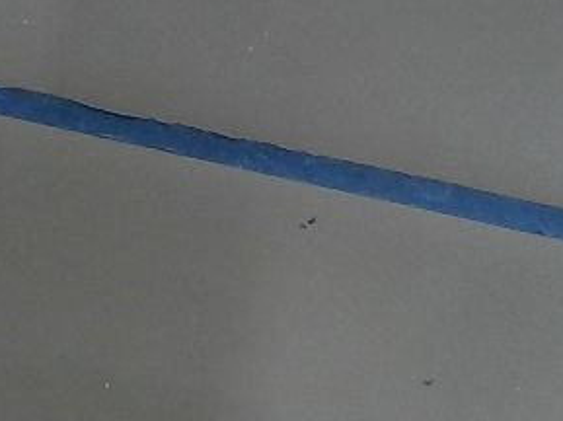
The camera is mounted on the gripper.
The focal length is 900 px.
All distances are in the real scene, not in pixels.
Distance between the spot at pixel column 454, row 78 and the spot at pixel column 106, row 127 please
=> 4.5in
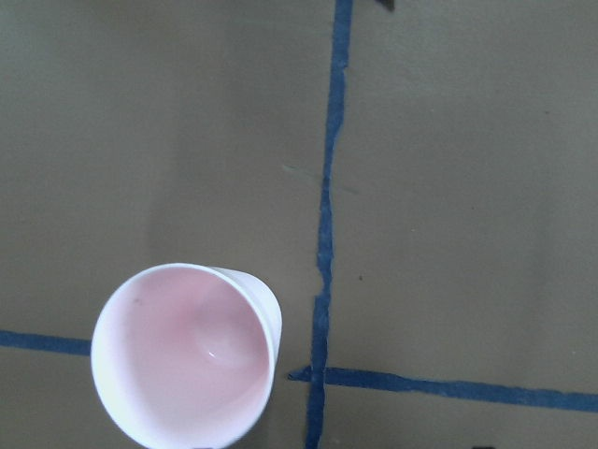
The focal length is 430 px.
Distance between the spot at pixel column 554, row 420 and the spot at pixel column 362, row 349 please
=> 4.3in
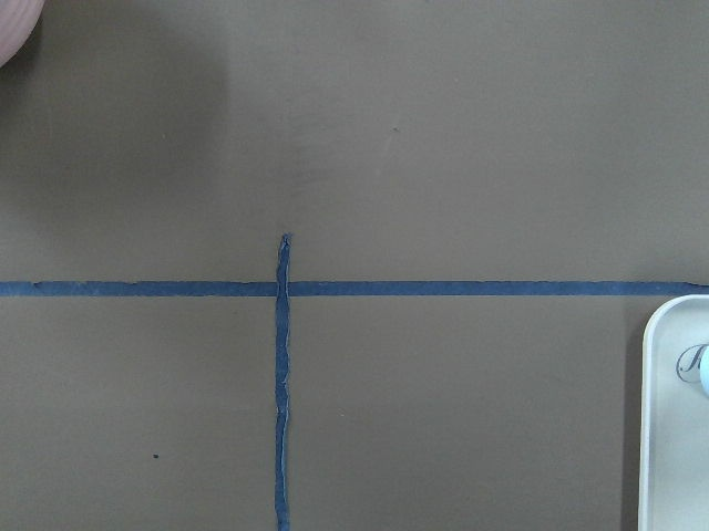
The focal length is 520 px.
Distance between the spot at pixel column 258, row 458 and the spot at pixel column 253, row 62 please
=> 10.7in
